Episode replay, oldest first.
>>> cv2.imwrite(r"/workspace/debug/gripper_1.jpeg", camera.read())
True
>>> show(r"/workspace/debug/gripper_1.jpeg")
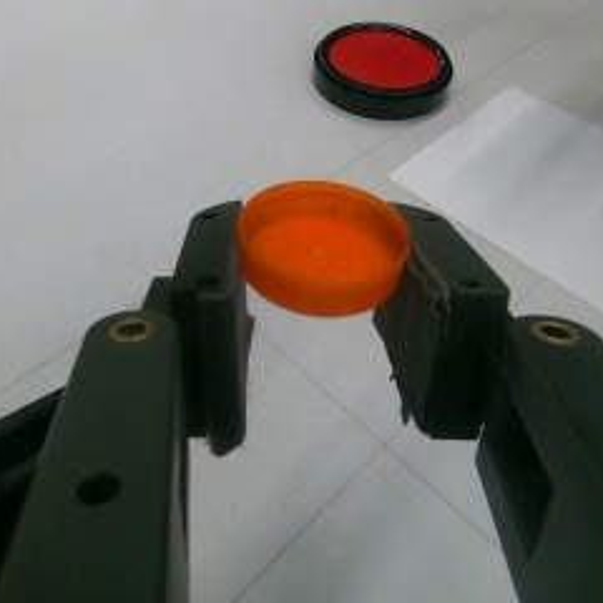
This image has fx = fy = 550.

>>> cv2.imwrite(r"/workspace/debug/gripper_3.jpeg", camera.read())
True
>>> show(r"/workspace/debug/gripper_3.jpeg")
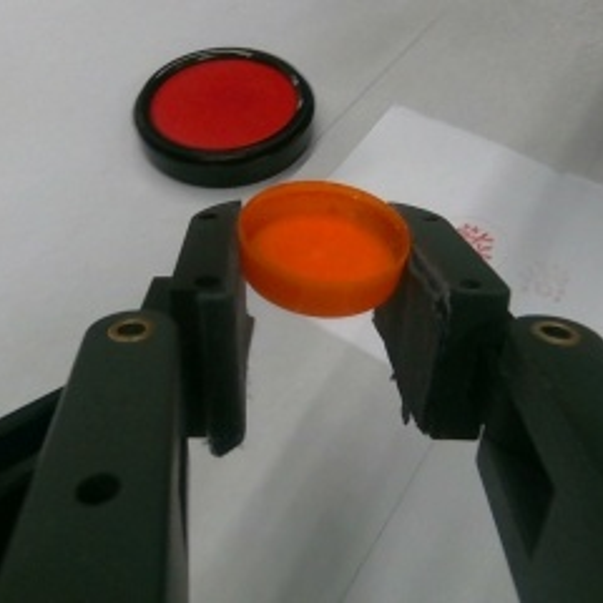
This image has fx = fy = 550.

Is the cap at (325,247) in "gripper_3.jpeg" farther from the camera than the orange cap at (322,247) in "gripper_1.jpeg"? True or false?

false

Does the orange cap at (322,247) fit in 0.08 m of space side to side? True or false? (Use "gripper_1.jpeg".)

true

